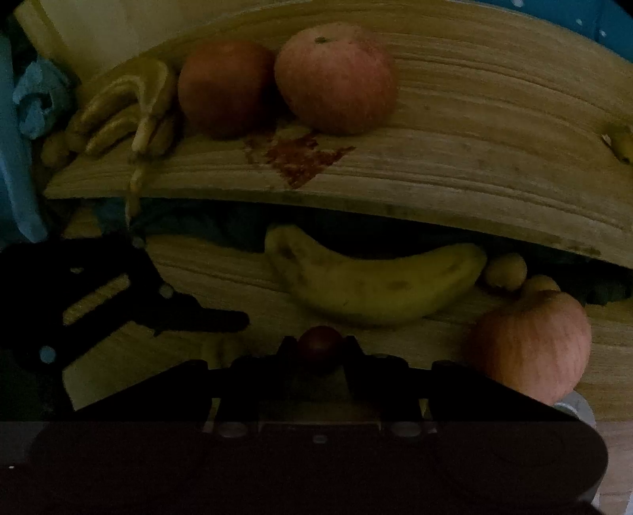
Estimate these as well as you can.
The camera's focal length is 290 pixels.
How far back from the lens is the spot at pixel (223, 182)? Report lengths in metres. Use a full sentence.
The spot at pixel (223, 182) sits 0.159 m from the camera.
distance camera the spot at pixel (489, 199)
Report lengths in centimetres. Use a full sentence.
Along the camera's viewing axis, the spot at pixel (489, 199) is 12.0 cm out.
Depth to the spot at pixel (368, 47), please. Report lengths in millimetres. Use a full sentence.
Along the camera's viewing axis, the spot at pixel (368, 47) is 110 mm out.
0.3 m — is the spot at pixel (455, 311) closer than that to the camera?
yes
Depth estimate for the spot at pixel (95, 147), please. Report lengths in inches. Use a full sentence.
From where the picture was taken, the spot at pixel (95, 147) is about 8.2 in away.
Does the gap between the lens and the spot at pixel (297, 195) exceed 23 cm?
no
